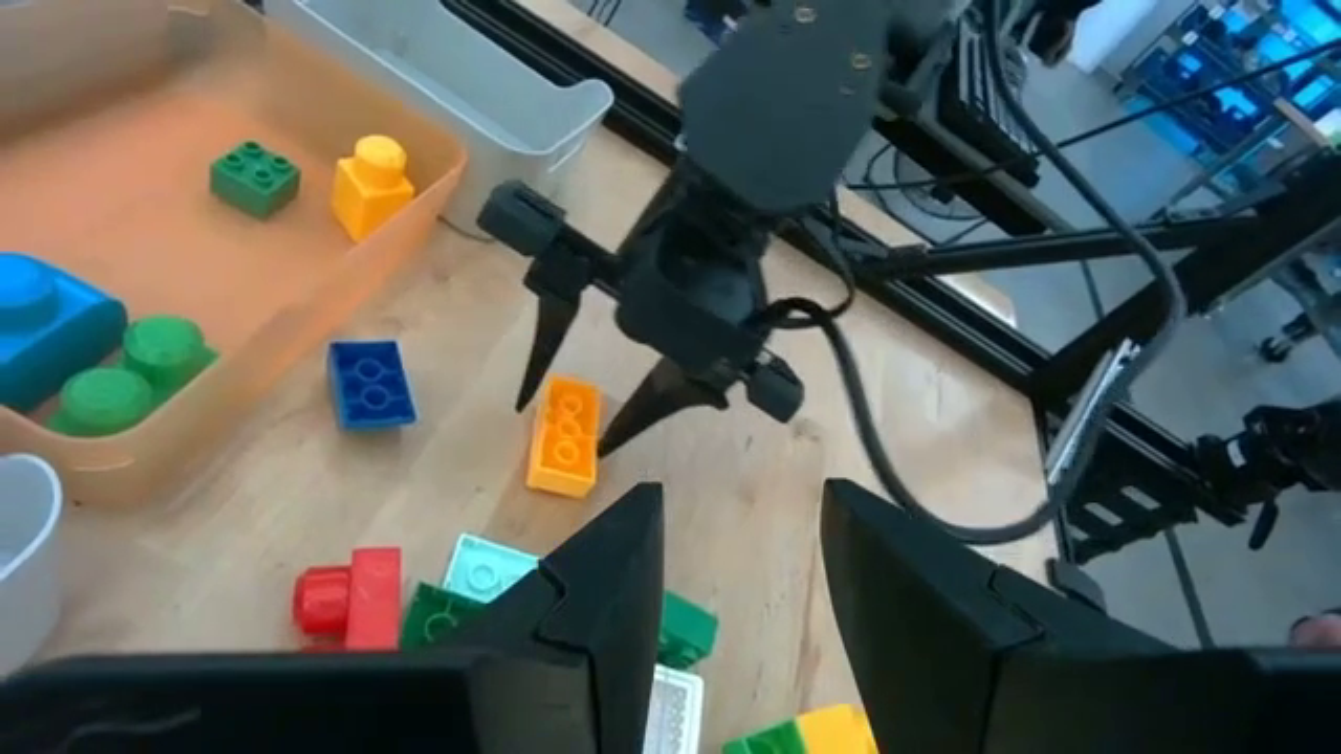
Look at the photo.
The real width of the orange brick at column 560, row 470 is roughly 3 centimetres.
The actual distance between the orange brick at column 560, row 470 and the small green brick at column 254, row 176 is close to 23 centimetres.
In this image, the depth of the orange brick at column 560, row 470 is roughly 36 centimetres.
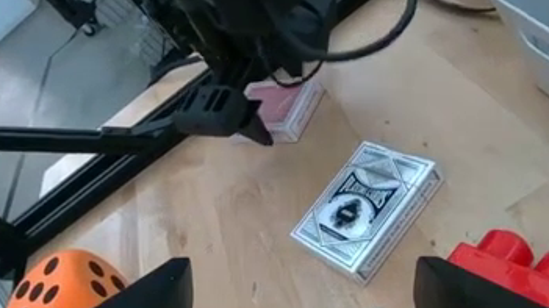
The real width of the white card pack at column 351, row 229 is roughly 9 centimetres.
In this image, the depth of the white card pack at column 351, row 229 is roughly 33 centimetres.
